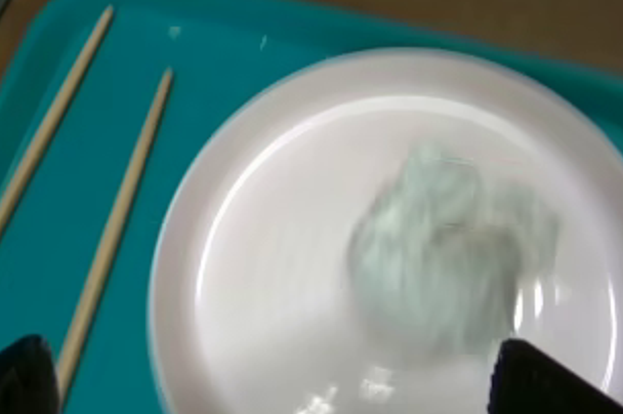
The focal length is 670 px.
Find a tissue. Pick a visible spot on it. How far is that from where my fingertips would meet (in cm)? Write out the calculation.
Where the fingertips would meet: pixel (269, 374), depth ≈ 9.5 cm
Tissue: pixel (451, 257), depth ≈ 25.1 cm
Forward = object depth − fingertip depth = 25.1 − 9.5 = 15.6 cm
Right of the fingertips ≈ 6.9 cm
Down from the fingertips ≈ 1.3 cm
Distance = √(forward² + right² + down²) = √(15.6² + 6.9² + 1.3²) = 17.1 cm
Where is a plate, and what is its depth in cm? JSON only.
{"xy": [246, 277], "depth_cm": 26.4}
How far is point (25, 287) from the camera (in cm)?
29.2
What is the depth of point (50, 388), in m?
0.094
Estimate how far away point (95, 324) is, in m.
0.279
